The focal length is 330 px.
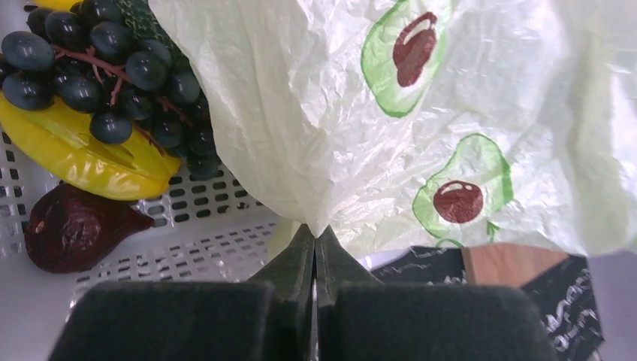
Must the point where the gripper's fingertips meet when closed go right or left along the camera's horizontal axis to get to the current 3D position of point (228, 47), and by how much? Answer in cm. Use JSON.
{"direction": "left", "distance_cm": 2.9}

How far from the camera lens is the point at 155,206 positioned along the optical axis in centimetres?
23.3

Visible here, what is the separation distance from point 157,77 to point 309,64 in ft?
0.31

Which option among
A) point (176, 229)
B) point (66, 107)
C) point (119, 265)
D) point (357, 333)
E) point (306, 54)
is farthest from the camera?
point (176, 229)

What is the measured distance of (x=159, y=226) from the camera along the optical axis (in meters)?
0.23

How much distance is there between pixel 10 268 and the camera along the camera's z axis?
0.534 ft

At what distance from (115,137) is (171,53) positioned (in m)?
0.05

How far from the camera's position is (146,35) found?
6.59 inches

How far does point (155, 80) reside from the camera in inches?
6.21

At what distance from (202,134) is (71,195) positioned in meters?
0.08

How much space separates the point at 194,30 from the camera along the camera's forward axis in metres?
0.11

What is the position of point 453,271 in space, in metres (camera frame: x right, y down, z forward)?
(0.161, 0.105, 0.388)

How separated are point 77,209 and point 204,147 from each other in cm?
7.5

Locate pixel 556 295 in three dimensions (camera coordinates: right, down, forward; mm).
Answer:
(366, 172, 495)

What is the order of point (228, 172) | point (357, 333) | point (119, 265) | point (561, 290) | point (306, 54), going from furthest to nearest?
point (561, 290) → point (228, 172) → point (119, 265) → point (306, 54) → point (357, 333)

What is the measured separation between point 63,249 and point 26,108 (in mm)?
74

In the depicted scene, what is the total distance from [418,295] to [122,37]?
0.596 ft

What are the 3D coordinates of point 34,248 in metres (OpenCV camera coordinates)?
(-0.153, 0.035, 0.173)

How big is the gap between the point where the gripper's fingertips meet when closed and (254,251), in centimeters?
8.1

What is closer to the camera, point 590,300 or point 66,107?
point 66,107

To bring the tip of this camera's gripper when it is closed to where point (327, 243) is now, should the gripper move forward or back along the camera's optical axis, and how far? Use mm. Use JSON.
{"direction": "back", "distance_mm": 39}

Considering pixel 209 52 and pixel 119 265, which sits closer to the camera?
pixel 209 52

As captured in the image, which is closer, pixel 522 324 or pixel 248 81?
pixel 522 324

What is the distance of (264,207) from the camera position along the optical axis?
273 mm

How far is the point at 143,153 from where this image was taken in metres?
0.19

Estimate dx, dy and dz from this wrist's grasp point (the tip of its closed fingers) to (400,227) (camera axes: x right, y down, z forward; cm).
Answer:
(4.0, 0.1, 0.1)

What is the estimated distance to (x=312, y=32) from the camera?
100mm
